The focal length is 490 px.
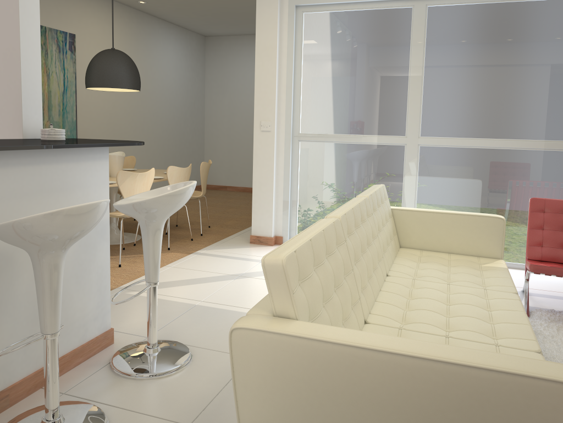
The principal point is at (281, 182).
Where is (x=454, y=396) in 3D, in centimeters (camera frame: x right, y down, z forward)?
(44, 54, 123)

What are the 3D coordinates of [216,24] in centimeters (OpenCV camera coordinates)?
(-119, -290, 895)

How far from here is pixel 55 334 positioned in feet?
6.56

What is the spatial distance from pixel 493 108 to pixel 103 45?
18.0 feet

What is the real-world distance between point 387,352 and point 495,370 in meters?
0.26

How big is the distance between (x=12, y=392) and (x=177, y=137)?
7.36 m

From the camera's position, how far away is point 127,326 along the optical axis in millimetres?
3200

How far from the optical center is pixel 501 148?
15.7 ft

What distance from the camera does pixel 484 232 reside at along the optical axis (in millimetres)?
3479

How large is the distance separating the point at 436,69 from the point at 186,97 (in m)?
5.80

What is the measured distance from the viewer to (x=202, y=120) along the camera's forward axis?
10.2 meters

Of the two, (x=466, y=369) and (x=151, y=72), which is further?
(x=151, y=72)

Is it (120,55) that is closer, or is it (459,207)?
(459,207)

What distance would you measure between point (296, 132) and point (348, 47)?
3.50 ft

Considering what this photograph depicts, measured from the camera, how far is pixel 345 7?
5142 millimetres

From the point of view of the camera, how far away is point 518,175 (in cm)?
475

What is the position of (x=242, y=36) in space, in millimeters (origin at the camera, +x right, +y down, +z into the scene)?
(-785, -2966, 9862)

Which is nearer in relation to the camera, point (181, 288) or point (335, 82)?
point (181, 288)

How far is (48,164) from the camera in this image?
7.86 ft

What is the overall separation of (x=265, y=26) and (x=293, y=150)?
1.38m

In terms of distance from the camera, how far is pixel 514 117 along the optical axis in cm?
472

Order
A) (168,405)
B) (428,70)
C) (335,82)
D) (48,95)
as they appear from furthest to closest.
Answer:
(48,95) → (335,82) → (428,70) → (168,405)

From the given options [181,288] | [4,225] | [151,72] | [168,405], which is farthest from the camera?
[151,72]
